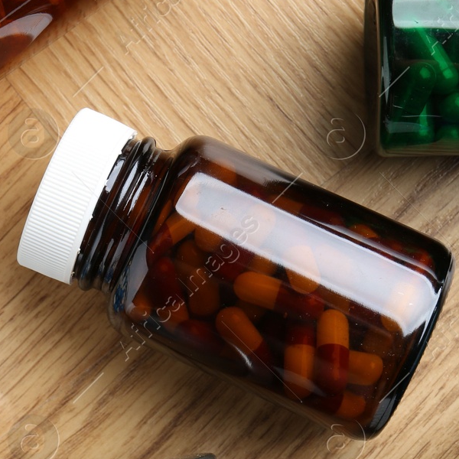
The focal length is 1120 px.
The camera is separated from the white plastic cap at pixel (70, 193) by 0.254 meters.
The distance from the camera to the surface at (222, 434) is 0.284 meters.
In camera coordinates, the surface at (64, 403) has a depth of 0.283 meters.
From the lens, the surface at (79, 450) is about 0.283 meters away.
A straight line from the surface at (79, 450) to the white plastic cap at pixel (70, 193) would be 0.069 meters long.
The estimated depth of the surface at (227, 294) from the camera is 0.248 meters.
